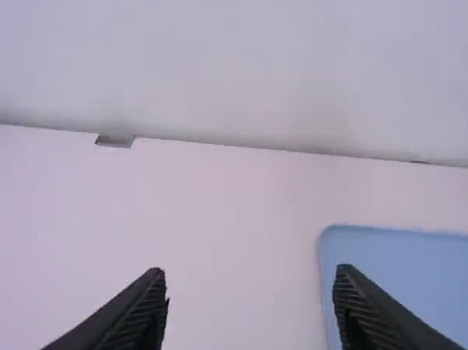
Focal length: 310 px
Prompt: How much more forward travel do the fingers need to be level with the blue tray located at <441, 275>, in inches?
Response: 9.5

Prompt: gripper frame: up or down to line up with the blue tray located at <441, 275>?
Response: down

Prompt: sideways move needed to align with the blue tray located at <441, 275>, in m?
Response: right 0.262

